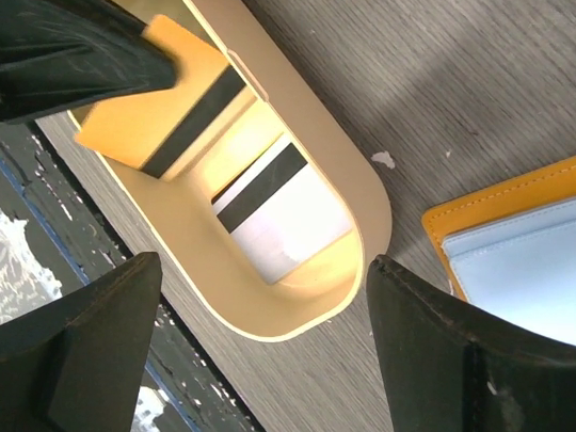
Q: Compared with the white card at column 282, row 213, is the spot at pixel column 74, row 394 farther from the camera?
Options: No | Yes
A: No
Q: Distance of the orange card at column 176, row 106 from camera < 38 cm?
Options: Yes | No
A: Yes
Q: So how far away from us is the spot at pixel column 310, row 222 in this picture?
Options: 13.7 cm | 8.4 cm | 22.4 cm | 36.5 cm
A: 22.4 cm
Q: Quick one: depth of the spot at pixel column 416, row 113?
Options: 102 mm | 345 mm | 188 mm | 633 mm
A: 188 mm
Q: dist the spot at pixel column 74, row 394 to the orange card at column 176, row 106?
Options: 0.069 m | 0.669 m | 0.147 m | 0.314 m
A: 0.147 m
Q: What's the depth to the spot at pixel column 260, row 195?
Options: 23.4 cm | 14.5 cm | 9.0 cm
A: 23.4 cm
